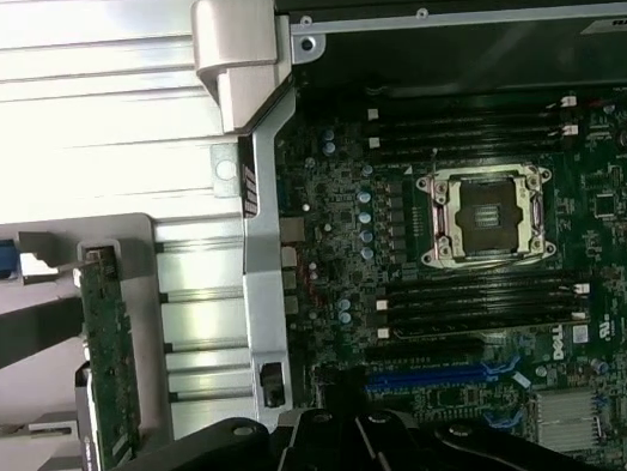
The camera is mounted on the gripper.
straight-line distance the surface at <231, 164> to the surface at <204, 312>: 11.7 centimetres
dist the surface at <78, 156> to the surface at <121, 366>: 16.6 centimetres
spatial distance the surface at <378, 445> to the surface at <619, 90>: 36.8 centimetres
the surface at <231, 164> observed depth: 36.7 centimetres
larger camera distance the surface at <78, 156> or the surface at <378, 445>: The surface at <78, 156>
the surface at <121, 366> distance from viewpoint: 32.4 centimetres
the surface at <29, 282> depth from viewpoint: 32.8 centimetres
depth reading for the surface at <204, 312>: 36.9 centimetres
